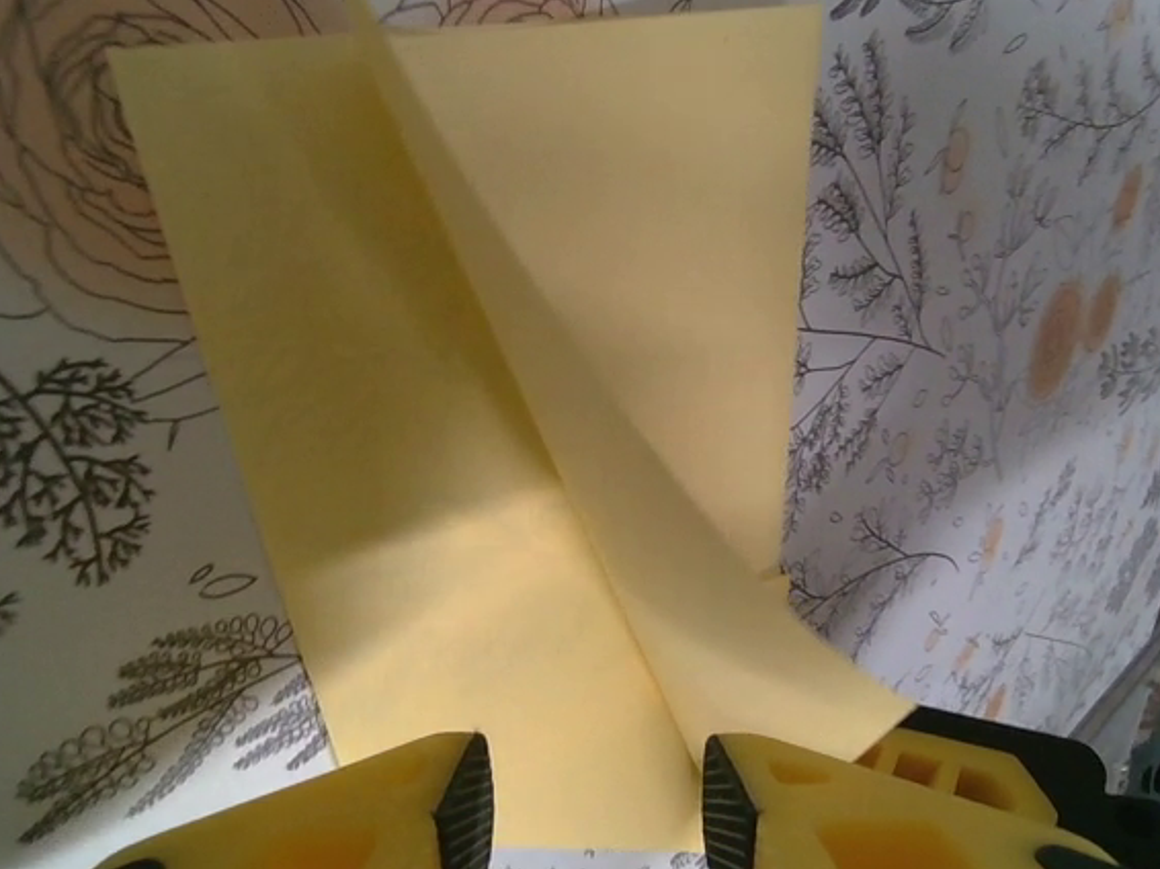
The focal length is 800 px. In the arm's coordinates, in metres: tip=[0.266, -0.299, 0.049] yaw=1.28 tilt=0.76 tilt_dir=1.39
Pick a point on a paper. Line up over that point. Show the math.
Paper: pixel (445, 566)
Going straight down, the gripper lands at: (440, 654)
Error right in the image ≈ 0.002 m
Error up in the image ≈ 0.014 m
Image right, in the arm's axes = (cos(yaw), sin(yaw)) = (cos(1.28), sin(1.28)) = (0.287, 0.958)
Image up, in the arm's axes = (-sin(yaw), cos(yaw)) = (-0.958, 0.287)
Move = error right × image right + error up × image up = 0.002 × (0.287, 0.958) + 0.014 × (-0.958, 0.287) = (-0.013, 0.006) m
New position = tip + move = (0.266, -0.299) + (-0.013, 0.006) = (0.253, -0.293) m
Distance to move = √((-0.013)² + 0.006²) = 0.014 m
Lined up to begin with (within 0.02 m)? 0.014 < 0.02, so yes
